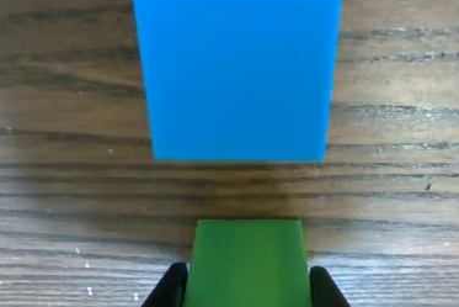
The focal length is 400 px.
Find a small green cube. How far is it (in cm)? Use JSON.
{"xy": [245, 255], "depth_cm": 9.2}
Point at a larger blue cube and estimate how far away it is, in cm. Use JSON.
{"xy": [235, 56], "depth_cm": 5.5}
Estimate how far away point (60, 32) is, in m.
0.080
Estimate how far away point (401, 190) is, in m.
0.098
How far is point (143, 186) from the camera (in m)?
0.098
